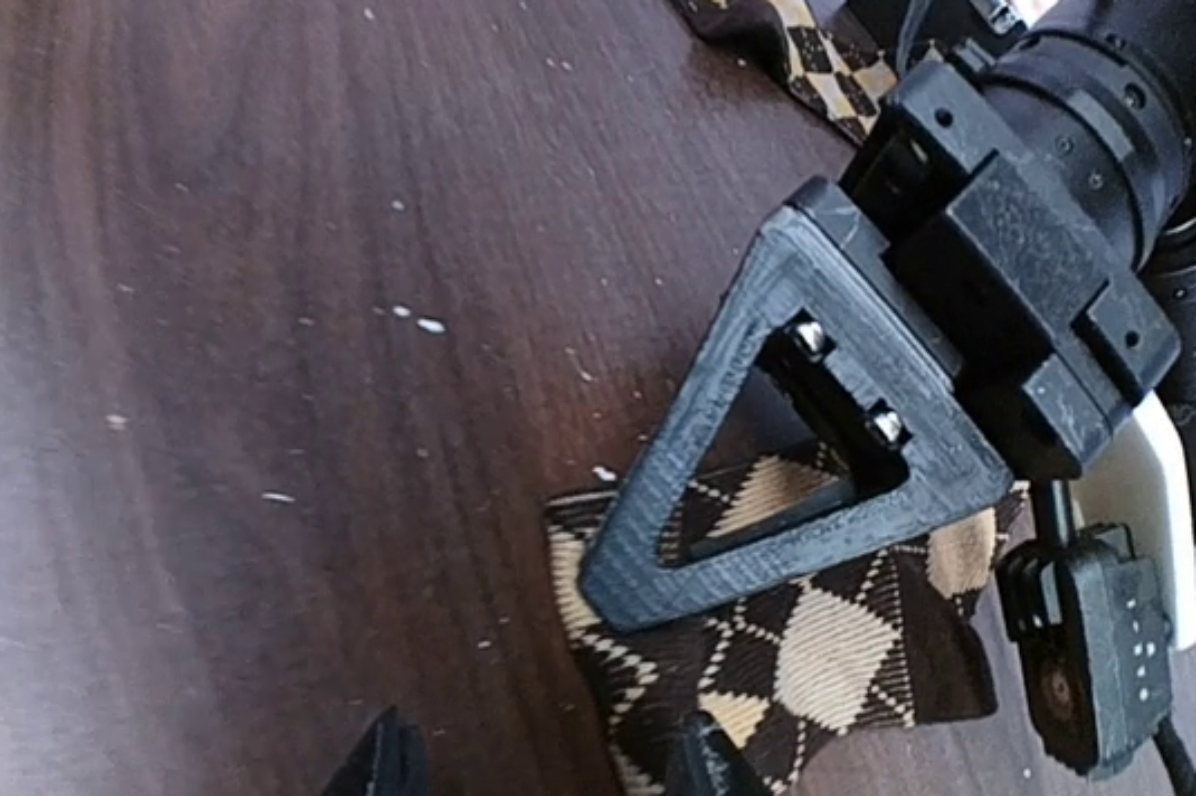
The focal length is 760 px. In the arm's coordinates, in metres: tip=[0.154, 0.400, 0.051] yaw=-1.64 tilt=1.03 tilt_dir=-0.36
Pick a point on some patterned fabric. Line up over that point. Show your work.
Patterned fabric: at (734, 5)
Going straight down, the gripper lands at: (450, 751)
Offset right in the picture ≈ 0.097 m
Offset up in the picture ≈ 0.253 m
Picture right, in the arm's axes = (cos(yaw), sin(yaw)) = (cos(-1.64), sin(-1.64)) = (-0.069, -0.998)
Picture up, in the arm's axes = (-sin(yaw), cos(yaw)) = (0.998, -0.069)
Move = offset right × picture right + offset up × picture up = 0.097 × (-0.069, -0.998) + 0.253 × (0.998, -0.069) = (0.246, -0.114) m
Goal = tip + move = (0.154, 0.400) + (0.246, -0.114) = (0.400, 0.286) m
Distance to move = √(0.246² + (-0.114)²) = 0.271 m
Already lined up (within 0.02 m)? 0.271 ≥ 0.02, so no
